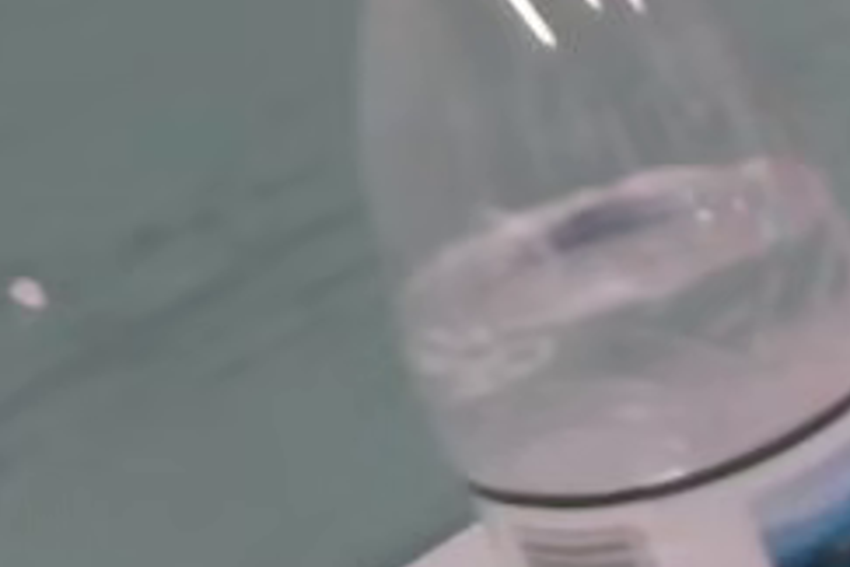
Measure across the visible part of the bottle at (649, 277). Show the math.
Actual span ≈ 6.2 cm
Endpoints: (410, 373), (832, 204)
Span in the image = sqrt((832 - 410)^2 + (373 - 204)^2) = 455 px
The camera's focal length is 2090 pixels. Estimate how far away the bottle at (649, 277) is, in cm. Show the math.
Distance = focal length * actual span / span in the image = 2090 * 6.2 / 455 = 28.5 cm
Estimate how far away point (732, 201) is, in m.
0.283
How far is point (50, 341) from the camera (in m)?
0.570
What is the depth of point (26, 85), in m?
0.564
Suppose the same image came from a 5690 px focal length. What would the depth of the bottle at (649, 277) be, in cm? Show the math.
Distance = focal length * actual span / span in the image = 5690 * 6.2 / 455 = 77.5 cm
